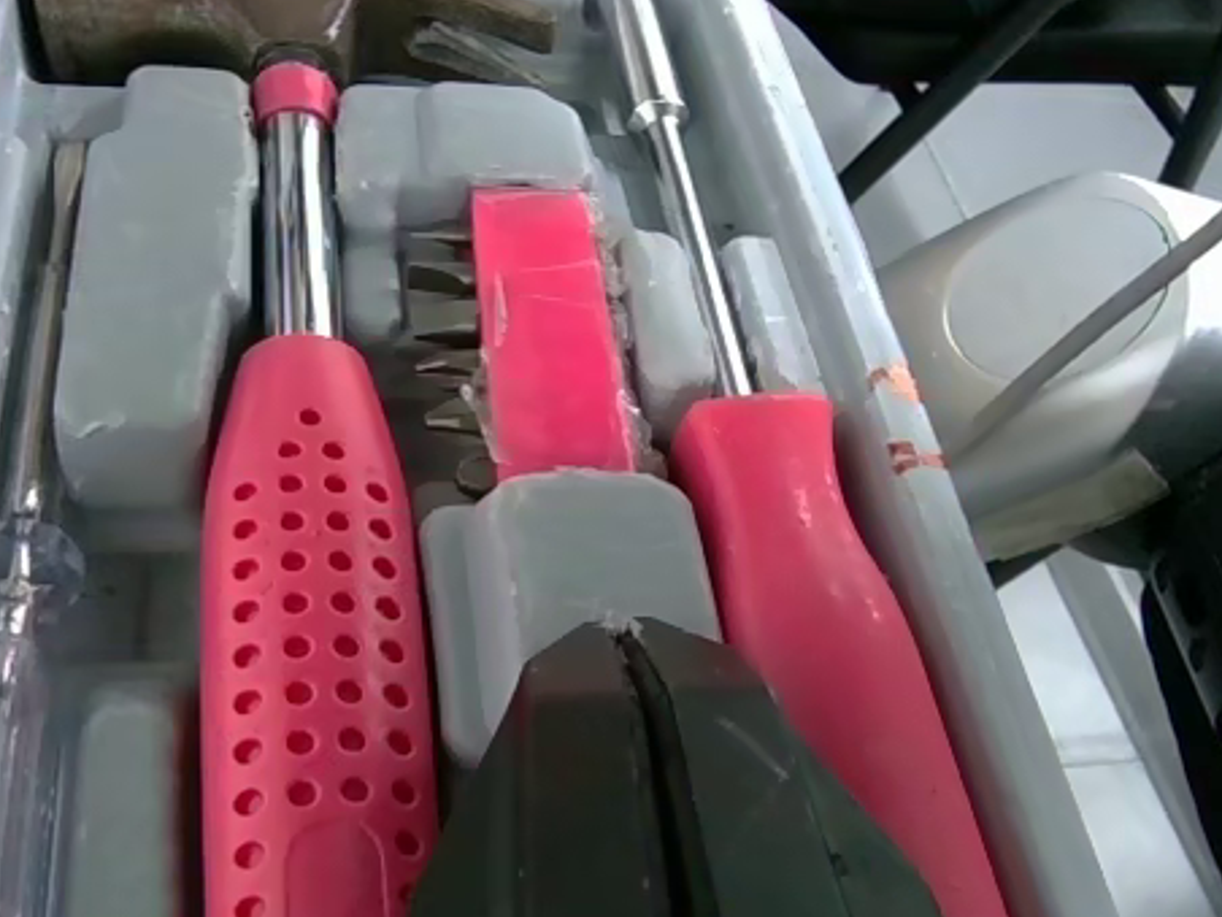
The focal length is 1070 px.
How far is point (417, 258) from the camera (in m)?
0.13
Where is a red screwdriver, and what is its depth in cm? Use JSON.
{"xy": [817, 580], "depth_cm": 10.6}
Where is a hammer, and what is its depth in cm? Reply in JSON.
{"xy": [293, 25], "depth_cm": 14.6}
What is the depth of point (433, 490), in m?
0.12
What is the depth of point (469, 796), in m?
0.08
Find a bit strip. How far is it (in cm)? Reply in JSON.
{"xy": [536, 336], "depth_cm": 12.0}
